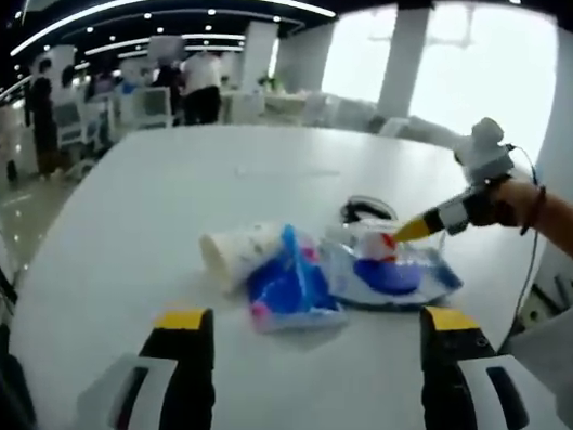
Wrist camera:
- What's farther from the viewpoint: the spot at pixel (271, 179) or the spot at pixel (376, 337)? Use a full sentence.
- Between the spot at pixel (376, 337) and the spot at pixel (271, 179), the one that lies farther from the camera is the spot at pixel (271, 179).
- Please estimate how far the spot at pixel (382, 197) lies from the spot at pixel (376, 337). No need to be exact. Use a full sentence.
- Measured in 3D, the distance from the spot at pixel (382, 197) to the spot at pixel (376, 337) is 0.39m.
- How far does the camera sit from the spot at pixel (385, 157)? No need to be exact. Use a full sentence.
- The estimated depth of the spot at pixel (385, 157) from the camera is 0.88m.
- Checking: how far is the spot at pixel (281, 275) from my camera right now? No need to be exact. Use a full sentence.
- The spot at pixel (281, 275) appears at a camera distance of 0.26m.
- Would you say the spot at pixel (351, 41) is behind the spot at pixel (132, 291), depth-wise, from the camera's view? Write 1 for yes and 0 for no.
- 1
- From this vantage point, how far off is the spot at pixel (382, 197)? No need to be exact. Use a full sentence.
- The image puts the spot at pixel (382, 197) at a depth of 0.53m.
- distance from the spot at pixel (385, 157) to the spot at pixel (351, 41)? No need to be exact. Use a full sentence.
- The spot at pixel (351, 41) lies at a distance from the spot at pixel (385, 157) of about 3.66m.
